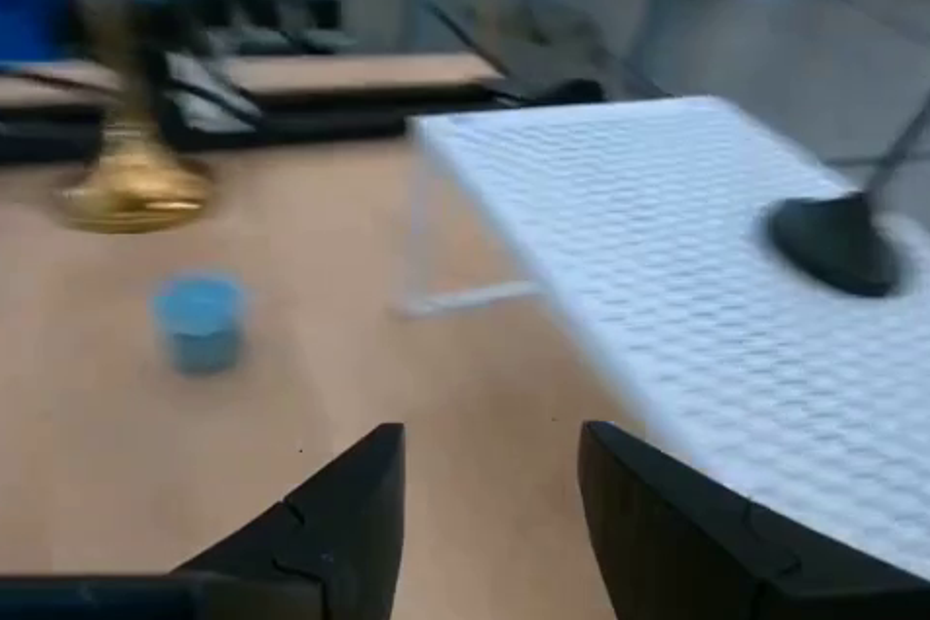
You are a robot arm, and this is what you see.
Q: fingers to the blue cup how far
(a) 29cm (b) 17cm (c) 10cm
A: a
